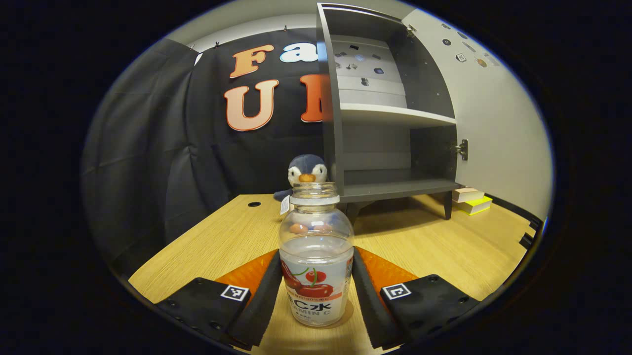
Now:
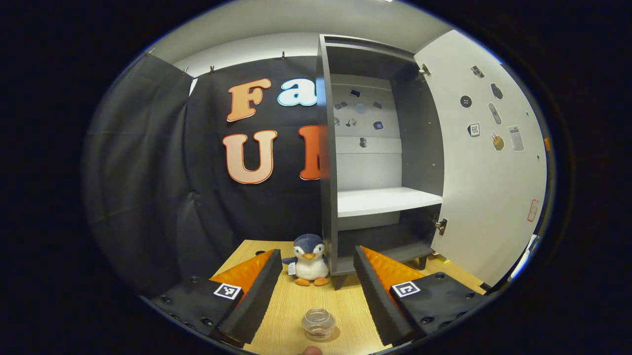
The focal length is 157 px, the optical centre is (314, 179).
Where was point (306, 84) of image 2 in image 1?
[307, 46]
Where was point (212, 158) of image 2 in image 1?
[212, 114]
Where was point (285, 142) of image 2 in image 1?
[286, 89]
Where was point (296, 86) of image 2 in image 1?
[298, 48]
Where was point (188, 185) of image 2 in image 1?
[185, 139]
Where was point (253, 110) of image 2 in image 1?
[255, 67]
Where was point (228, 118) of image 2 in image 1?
[231, 75]
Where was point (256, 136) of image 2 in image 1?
[257, 86]
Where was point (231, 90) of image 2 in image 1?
[235, 56]
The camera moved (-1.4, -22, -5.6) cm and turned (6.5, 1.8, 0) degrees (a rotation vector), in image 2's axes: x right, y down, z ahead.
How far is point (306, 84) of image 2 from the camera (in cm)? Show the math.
Same point in image 1: (307, 46)
Lens distortion: too large to triangulate
Depth by eye ≈ 80.6 cm
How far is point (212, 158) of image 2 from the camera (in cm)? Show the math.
Same point in image 1: (212, 114)
Lens distortion: too large to triangulate
Depth by eye ≈ 80.9 cm
